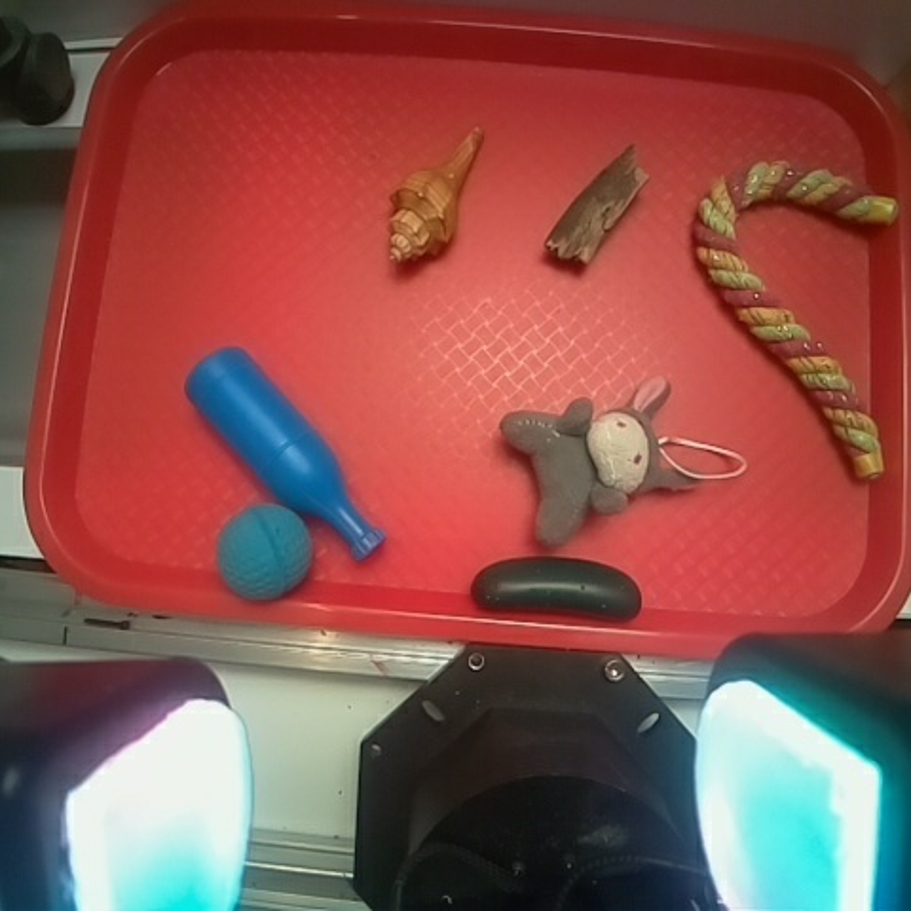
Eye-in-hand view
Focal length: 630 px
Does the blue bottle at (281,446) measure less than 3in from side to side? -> Yes
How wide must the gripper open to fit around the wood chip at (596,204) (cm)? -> 2.2
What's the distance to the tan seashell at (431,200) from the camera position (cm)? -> 27.8
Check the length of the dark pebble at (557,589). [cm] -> 7.0
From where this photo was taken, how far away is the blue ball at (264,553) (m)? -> 0.261
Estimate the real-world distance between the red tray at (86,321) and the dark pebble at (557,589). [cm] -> 25.8
